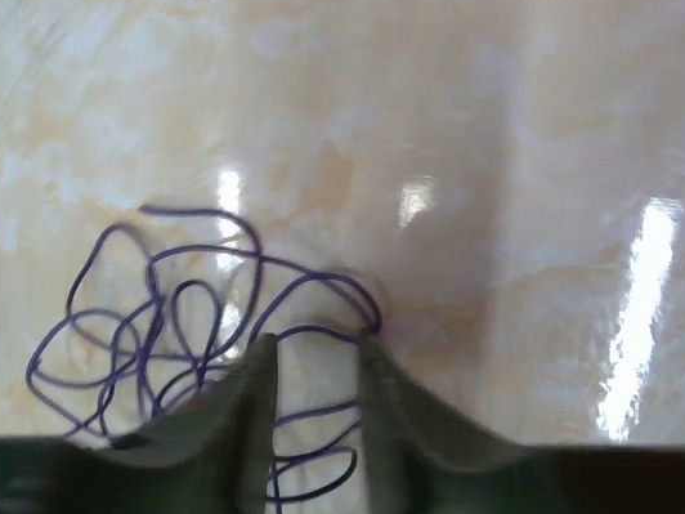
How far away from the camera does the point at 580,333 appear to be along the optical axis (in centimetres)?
13.3

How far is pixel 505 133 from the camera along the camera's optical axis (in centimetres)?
13.2

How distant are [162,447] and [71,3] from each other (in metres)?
0.16

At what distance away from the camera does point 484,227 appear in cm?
13.7

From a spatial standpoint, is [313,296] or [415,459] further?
[313,296]

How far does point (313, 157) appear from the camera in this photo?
149mm

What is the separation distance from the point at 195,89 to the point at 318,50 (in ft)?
0.14

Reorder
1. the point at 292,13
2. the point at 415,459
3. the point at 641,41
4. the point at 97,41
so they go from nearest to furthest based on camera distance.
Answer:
1. the point at 415,459
2. the point at 641,41
3. the point at 292,13
4. the point at 97,41

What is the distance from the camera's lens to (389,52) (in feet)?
0.45

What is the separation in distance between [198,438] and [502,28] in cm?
11.8

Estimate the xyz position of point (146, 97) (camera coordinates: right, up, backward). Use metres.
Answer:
(-0.064, 0.052, -0.163)

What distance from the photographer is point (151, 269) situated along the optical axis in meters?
0.17

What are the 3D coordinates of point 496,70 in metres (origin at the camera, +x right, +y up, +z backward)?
(0.039, 0.047, -0.130)

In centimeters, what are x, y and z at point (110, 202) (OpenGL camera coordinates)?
(-8.1, 1.9, -17.4)

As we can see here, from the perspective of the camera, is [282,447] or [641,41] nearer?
[641,41]

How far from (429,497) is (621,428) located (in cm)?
10.7

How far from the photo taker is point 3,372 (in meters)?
0.20

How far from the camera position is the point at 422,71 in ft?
0.45

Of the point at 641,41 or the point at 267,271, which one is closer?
the point at 641,41

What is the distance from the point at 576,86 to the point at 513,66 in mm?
16

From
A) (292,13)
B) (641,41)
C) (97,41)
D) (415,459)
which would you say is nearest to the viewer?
(415,459)

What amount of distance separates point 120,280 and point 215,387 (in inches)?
3.82

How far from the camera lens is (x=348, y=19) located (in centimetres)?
14.0
